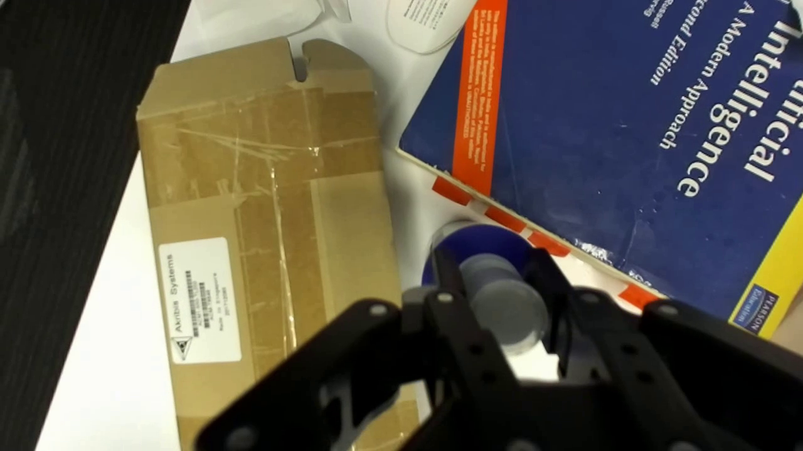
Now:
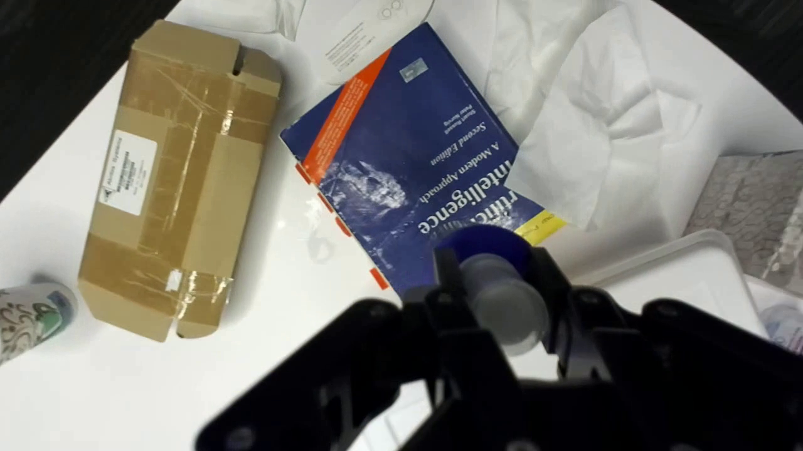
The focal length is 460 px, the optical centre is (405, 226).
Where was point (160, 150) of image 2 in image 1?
[234, 245]
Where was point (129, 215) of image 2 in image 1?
[225, 364]
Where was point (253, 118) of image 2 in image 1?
[352, 136]
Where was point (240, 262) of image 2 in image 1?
hidden
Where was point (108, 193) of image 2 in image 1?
[182, 345]
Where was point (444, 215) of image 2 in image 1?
[713, 154]
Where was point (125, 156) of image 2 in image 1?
[186, 279]
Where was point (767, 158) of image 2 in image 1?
out of view
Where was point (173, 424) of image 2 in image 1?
out of view
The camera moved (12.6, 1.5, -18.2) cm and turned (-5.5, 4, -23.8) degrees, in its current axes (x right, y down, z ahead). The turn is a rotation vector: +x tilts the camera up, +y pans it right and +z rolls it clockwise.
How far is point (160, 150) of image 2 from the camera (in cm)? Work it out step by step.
Match in image 1: (234, 245)
Lens distortion: small
Corrected for the turn = (234, 245) rotated by (5.5, -4, 23.8) degrees = (212, 122)
Shift in x = 212 − 160 = 52 px
Pixels from centre = 212 − 405 = -193 px
Depth = (focal length × move right − pixels from centre × move ahead) ÷ shift = (460 × 12.6 − (-193) × (-18.2)) ÷ 52 = (5796 − 3512.6) ÷ 52 = 2283.4 ÷ 52 = 43.9 cm
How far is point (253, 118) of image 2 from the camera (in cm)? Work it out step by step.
Match in image 1: (352, 136)
Lens distortion: small
Corrected for the turn = (352, 136) rotated by (5.5, -4, 23.8) degrees = (370, 68)
Shift in x = 370 − 253 = 117 px
Pixels from centre = 370 − 405 = -35 px
Depth = (focal length × move right − pixels from centre × move ahead) ÷ shift = (460 × 12.6 − (-35) × (-18.2)) ÷ 117 = (5796 − 637) ÷ 117 = 5159 ÷ 117 = 44.1 cm
